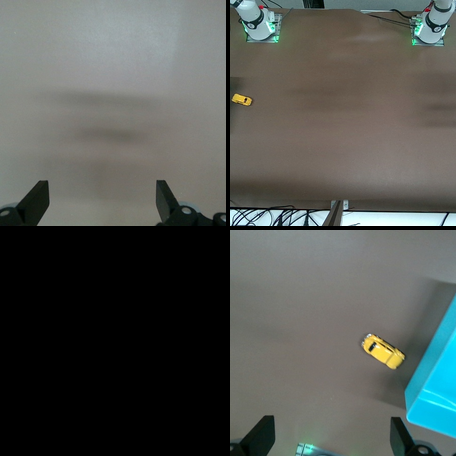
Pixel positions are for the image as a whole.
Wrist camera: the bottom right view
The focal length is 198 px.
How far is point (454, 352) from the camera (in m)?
0.474
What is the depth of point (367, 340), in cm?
47.1
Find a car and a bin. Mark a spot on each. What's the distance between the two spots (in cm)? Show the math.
Car: pixel (384, 351), depth ~ 46.0 cm
Bin: pixel (427, 393), depth ~ 52.1 cm
Difference in the image plane ~ 17.1 cm
Depth difference = 52.1 - 46.0 = 6.1 cm
Straight-line distance = sqrt(difference in the image plane**2 + depth difference**2) = sqrt(17.1**2 + 6.1**2) = 18.2 cm
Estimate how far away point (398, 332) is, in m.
0.475
